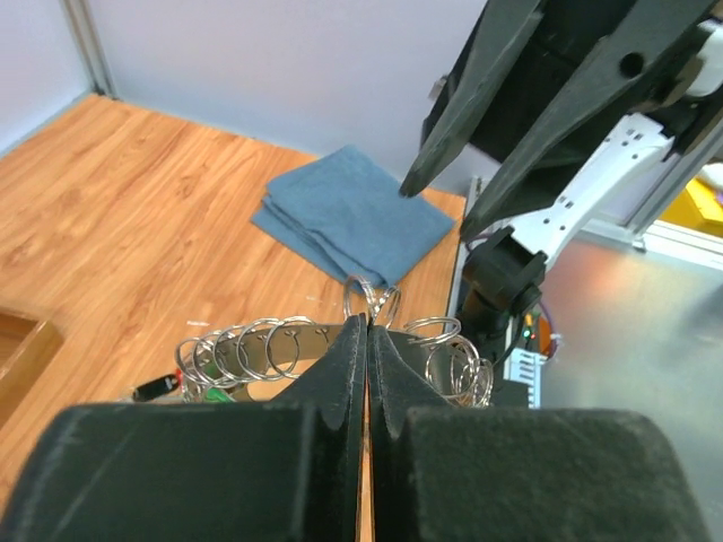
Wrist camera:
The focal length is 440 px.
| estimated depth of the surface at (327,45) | 0.690 m |
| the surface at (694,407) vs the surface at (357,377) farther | The surface at (694,407) |
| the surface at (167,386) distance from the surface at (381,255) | 0.315 m |
